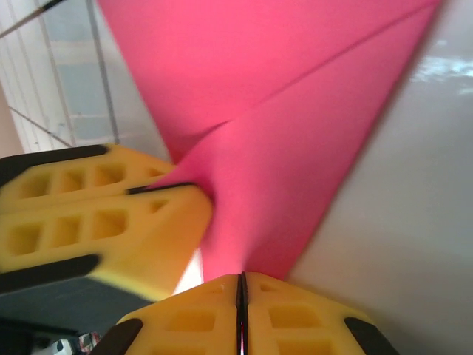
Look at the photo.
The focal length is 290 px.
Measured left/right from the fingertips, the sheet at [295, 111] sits 0.5 inches right.
